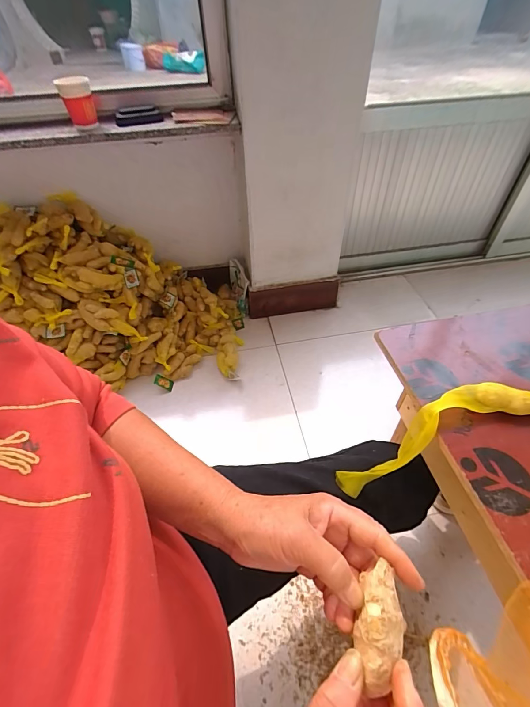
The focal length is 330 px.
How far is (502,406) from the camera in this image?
394mm

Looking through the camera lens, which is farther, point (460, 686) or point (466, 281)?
point (466, 281)

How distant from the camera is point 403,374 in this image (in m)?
0.450

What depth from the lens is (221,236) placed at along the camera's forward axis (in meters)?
1.194

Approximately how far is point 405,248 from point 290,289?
593mm

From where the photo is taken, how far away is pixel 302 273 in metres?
1.125

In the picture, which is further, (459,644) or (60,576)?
(459,644)

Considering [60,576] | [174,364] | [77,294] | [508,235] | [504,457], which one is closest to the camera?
[60,576]

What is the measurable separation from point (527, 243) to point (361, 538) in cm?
176.1

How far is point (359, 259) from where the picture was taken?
54.45 inches

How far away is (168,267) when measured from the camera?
1098 mm

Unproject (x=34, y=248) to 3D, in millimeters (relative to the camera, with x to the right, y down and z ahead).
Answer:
(-632, -289, 918)

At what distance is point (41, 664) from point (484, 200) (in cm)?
171.1

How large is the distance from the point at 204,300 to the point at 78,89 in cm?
58.7

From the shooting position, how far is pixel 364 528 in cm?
25.5

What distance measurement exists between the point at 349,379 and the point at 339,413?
13.4 centimetres

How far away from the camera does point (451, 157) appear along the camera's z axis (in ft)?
3.998

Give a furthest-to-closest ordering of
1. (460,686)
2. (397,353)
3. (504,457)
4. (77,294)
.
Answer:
(77,294) → (460,686) → (397,353) → (504,457)

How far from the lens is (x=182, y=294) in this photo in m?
1.134

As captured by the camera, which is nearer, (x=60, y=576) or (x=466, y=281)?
(x=60, y=576)

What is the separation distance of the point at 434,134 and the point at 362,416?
100.0 centimetres

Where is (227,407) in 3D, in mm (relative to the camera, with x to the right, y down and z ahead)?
(-112, 159, 990)

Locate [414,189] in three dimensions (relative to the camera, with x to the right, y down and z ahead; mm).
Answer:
(575, -630, 1288)
